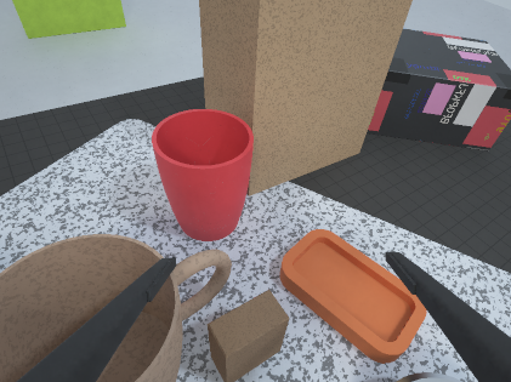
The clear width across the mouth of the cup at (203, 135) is 2.4 inches.
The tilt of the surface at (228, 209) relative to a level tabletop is 84 degrees.
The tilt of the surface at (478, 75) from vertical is 90 degrees.
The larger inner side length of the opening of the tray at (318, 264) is 3.4 inches.
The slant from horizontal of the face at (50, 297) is 84 degrees.
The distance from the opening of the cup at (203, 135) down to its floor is 3.1 inches.
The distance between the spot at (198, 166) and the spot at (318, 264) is 4.7 inches.
